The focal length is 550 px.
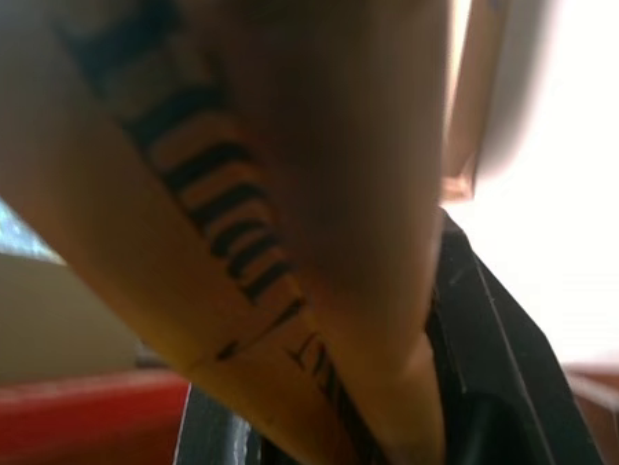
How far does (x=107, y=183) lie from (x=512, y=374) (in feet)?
0.156

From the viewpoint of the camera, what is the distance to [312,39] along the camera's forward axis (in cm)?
4.1

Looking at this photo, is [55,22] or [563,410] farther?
[563,410]

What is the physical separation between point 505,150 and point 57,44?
1.602 feet

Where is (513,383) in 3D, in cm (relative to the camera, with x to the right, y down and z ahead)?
(2.3, 1.7, 6.1)

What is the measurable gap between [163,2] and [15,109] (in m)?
0.014

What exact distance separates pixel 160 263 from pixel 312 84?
2.1cm

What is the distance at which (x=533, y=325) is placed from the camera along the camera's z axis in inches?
2.68

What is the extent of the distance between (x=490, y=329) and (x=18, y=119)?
5.5cm

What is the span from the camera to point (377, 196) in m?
0.051

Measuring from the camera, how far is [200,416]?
2.52 inches

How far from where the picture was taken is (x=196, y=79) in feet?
0.141

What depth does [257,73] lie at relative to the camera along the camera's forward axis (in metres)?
0.043

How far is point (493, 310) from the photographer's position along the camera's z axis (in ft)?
0.222

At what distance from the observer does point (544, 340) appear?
2.63 inches

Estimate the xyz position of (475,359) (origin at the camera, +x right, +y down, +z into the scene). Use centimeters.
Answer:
(1.9, 1.4, 6.3)

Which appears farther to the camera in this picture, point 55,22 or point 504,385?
point 504,385

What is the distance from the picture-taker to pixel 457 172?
511 millimetres

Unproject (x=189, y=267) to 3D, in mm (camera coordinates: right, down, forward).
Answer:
(-11, 3, 51)

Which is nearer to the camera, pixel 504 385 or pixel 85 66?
pixel 85 66
